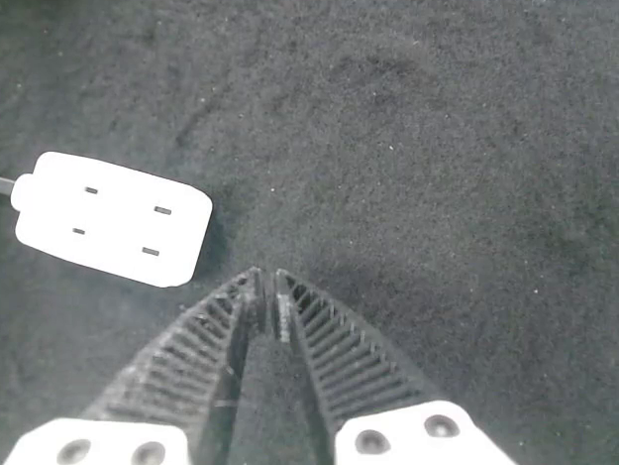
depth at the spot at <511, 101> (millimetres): 157
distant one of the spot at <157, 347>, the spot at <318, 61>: spot at <318, 61>
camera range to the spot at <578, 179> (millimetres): 157
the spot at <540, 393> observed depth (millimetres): 150
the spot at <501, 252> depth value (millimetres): 153
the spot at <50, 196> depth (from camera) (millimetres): 130
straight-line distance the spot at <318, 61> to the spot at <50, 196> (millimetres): 95
